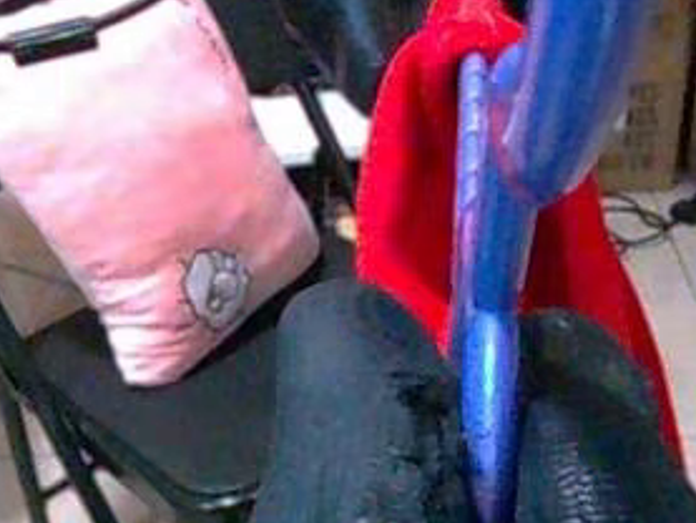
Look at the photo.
[request] distance from the pink cushion @ 114,199 to the surface at 631,451?
[reply] 85.5 centimetres.
[request] Along the viewing direction, how far away is the pink cushion @ 114,199?
[reply] 89.2 centimetres.
[request] At what distance from the camera does the surface at 237,393 appear?
[reply] 92.2 centimetres.
[request] Can you tell me which is farther away, the surface at 513,204 or the surface at 307,247?
[reply] The surface at 307,247.
[request] Report the depth value at the surface at 96,433.
[reply] 91.4 centimetres.
[request] Between the surface at 96,433 and the surface at 237,393, how far is it?
[reply] 13.0 centimetres.
[request] How far back from the lens is the surface at 219,187?
[reply] 92.9 centimetres.
